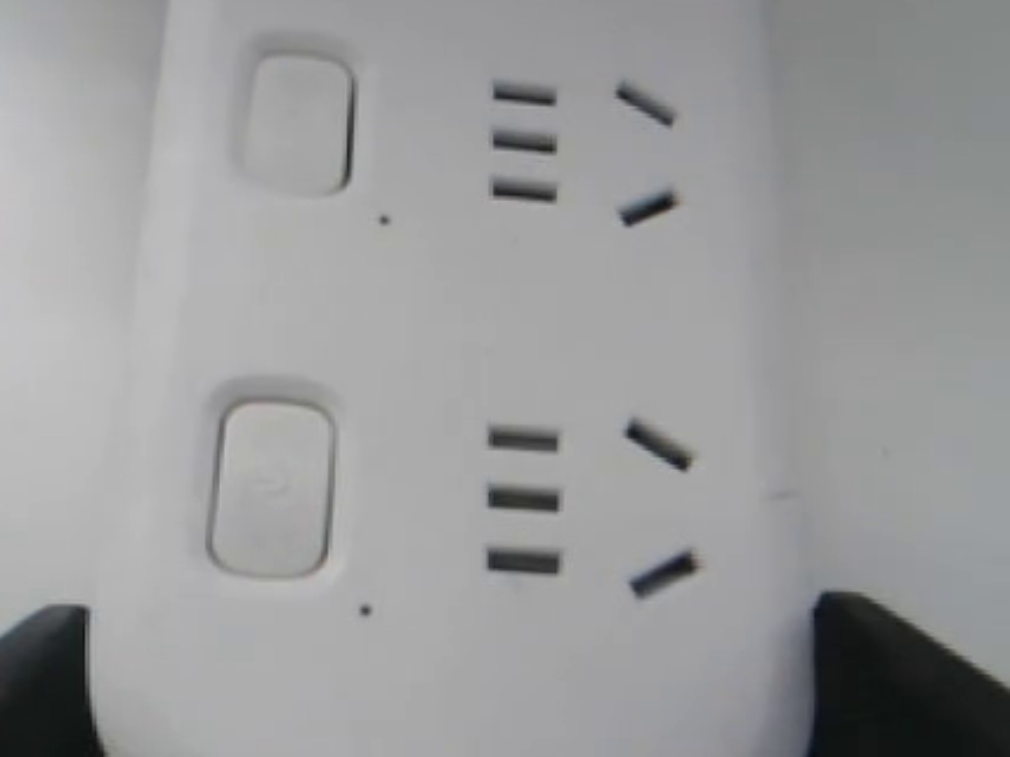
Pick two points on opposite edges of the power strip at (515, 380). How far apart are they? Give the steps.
Actual span ~ 6.8 cm
Opposite edges: (133, 380), (775, 380)
Apparent span = 775 - 133 = 642 px
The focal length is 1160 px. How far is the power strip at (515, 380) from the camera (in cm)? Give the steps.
Distance from the camera = focal length * actual span / apparent span = 1160 * 6.8 / 642 = 12.3 cm
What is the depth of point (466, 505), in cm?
11.5
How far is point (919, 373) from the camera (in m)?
0.162
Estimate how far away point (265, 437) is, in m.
0.115
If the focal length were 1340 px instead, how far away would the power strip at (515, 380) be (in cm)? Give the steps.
Distance from the camera = focal length * actual span / apparent span = 1340 * 6.8 / 642 = 14.2 cm
